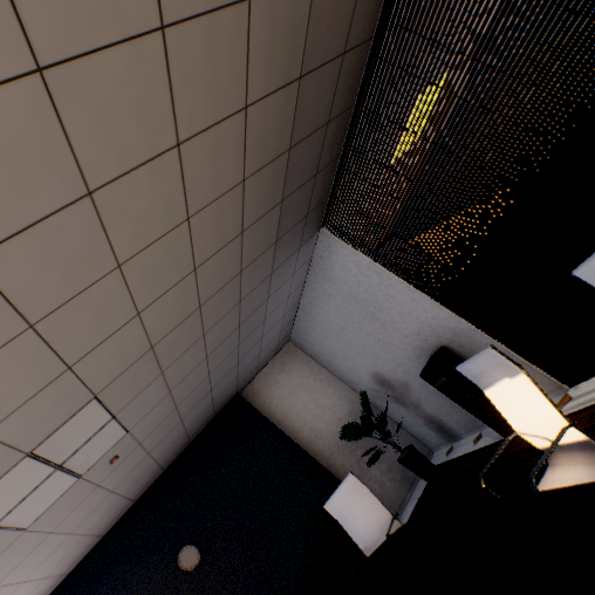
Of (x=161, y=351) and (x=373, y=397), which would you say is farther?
(x=373, y=397)

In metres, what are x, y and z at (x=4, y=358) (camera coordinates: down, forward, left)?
(0.29, 1.71, 1.39)

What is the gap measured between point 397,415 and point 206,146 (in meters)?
5.35

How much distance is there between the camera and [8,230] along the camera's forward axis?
1.38 meters

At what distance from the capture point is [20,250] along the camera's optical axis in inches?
57.6

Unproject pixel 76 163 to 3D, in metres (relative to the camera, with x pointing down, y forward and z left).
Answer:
(-0.53, 1.45, 0.87)

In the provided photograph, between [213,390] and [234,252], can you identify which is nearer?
[234,252]

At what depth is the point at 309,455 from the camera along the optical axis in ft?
18.4

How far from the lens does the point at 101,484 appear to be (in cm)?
358

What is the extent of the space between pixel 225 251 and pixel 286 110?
107 cm

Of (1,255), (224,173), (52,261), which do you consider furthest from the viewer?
(224,173)

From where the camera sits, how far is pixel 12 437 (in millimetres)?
2082

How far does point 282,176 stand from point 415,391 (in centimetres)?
380

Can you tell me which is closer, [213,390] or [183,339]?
[183,339]

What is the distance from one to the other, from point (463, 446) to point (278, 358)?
10.2 ft

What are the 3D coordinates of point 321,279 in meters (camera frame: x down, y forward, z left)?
(-0.24, 5.08, -0.31)

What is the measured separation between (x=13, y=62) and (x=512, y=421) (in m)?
2.96

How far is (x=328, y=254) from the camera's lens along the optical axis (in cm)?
467

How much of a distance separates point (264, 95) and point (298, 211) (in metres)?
1.48

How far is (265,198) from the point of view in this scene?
2.90m

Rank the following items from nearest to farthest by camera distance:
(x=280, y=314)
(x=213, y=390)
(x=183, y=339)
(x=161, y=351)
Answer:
(x=161, y=351), (x=183, y=339), (x=213, y=390), (x=280, y=314)

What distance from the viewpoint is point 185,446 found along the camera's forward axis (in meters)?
5.34

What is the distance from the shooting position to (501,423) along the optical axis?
409 cm
